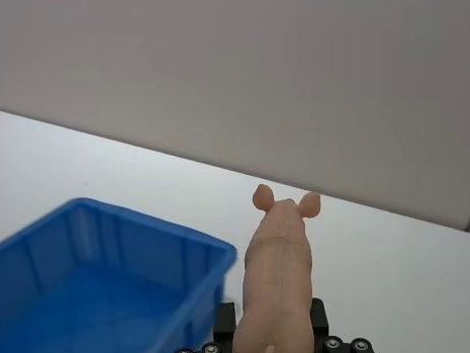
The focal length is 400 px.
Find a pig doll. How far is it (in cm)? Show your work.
Location: (274, 334)
Endpoints: (244, 285), (312, 294)
Size in pixels = √((312 - 244)² + (294 - 285)²) = 69 px
Real size ≈ 2.7 cm
Depth = focal length × real size / size in pixels = 400 × 2.7 / 69 = 15.7 cm
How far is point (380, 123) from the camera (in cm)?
50.6
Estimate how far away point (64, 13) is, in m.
0.605
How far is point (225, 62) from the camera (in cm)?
54.5
